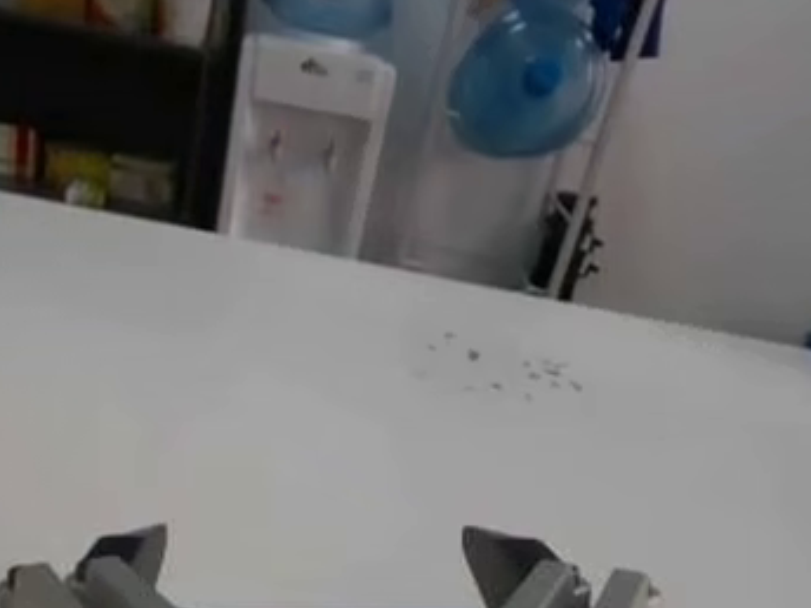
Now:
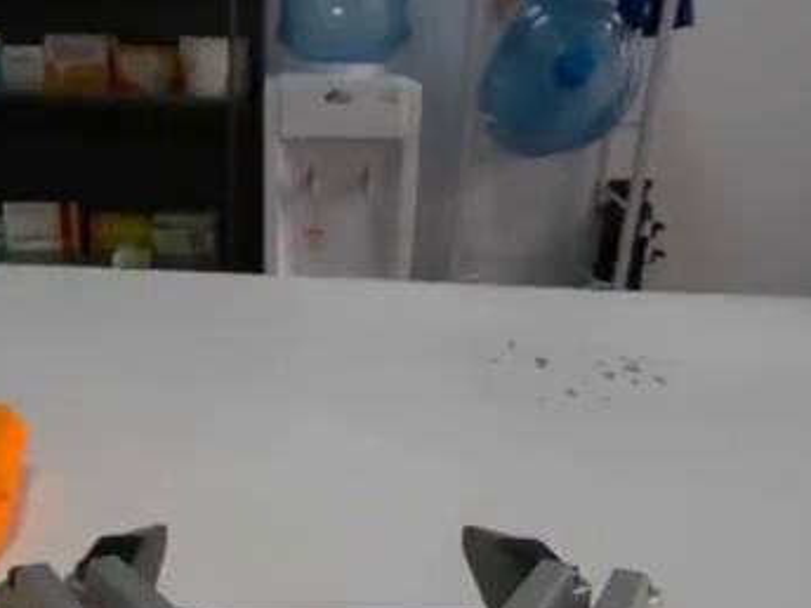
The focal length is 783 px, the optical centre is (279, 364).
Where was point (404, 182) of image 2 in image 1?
[365, 162]
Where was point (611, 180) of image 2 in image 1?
[560, 192]
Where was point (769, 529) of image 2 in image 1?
[648, 528]
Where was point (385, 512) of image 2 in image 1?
[317, 472]
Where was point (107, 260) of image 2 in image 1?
[59, 194]
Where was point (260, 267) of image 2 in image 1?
[213, 224]
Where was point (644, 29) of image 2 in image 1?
[612, 53]
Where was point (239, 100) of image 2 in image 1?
[214, 53]
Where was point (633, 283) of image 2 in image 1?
[565, 294]
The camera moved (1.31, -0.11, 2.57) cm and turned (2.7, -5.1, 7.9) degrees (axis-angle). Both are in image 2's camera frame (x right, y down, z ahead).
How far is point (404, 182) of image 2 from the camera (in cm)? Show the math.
In image 1: (365, 162)
Lens distortion: small
Corrected for the turn = (365, 162) rotated by (-2.7, 5.1, -7.9) degrees = (409, 184)
Shift in x = 409 - 404 = 5 px, too small to triangulate
Depth ≈ 149.6 cm
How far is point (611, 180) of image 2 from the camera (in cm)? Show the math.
In image 1: (560, 192)
Lens distortion: small
Corrected for the turn = (560, 192) rotated by (-2.7, 5.1, -7.9) degrees = (613, 182)
Shift in x = 613 - 611 = 2 px, too small to triangulate
Depth ≈ 171.7 cm
